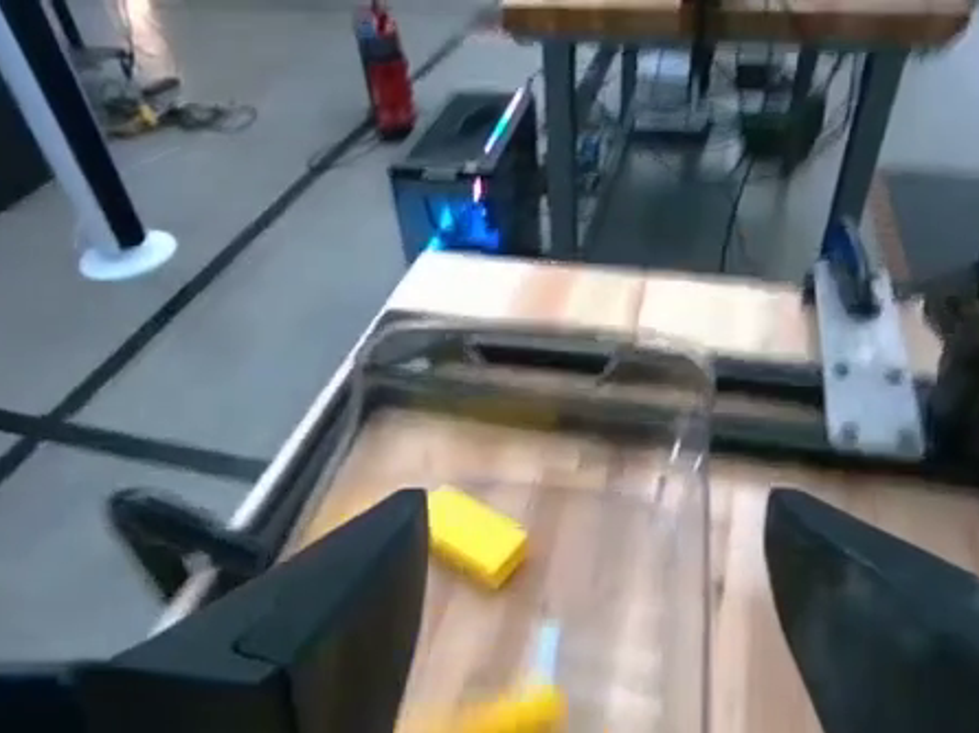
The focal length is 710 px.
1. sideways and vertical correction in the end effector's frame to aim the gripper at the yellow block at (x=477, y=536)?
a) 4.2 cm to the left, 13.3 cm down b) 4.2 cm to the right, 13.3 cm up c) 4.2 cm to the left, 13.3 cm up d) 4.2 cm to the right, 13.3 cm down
a)
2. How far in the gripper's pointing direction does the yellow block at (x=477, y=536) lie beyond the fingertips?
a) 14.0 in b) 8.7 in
b)
